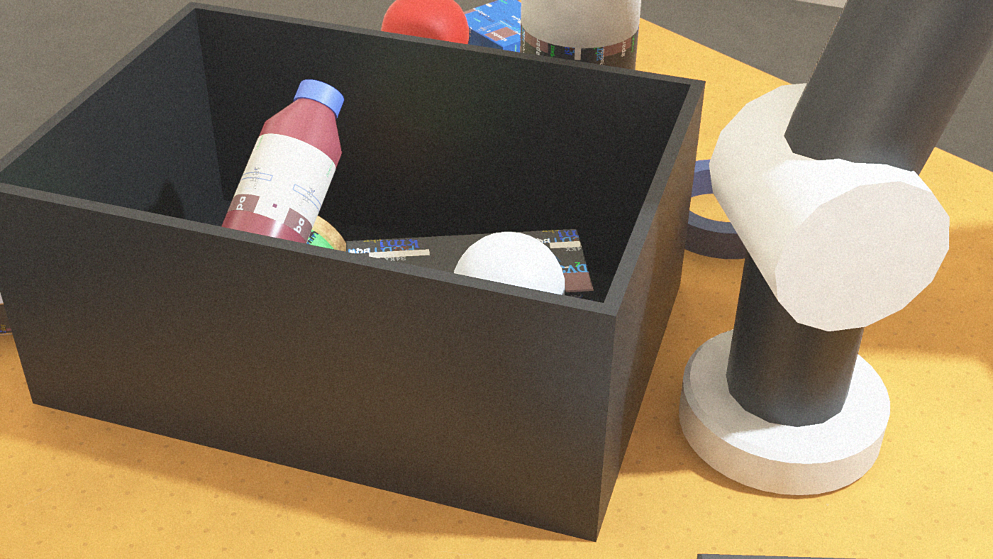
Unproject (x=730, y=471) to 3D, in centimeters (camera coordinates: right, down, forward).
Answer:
(14.3, 11.7, 75.8)

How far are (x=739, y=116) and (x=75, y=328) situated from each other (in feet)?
1.37

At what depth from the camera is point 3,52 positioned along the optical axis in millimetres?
3154

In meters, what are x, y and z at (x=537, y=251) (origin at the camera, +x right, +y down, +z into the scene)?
(0.023, -0.016, 0.713)

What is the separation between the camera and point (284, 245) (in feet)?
2.19

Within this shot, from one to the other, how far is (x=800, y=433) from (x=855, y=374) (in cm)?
7.0

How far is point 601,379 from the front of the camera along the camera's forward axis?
65.0 centimetres

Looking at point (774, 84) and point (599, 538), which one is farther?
point (774, 84)

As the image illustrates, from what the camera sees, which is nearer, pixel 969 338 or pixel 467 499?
pixel 467 499

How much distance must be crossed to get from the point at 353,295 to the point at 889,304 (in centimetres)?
29.3

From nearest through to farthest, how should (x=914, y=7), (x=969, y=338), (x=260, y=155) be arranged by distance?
(x=914, y=7) → (x=260, y=155) → (x=969, y=338)

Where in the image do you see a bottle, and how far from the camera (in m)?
(290, 167), 0.766 m

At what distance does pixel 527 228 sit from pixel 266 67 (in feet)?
0.74

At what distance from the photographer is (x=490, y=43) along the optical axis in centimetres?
118.6

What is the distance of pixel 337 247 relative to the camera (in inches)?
33.52

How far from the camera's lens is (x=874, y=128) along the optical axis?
63.4 centimetres

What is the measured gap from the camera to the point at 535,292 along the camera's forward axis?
637 mm

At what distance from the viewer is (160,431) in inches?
31.11
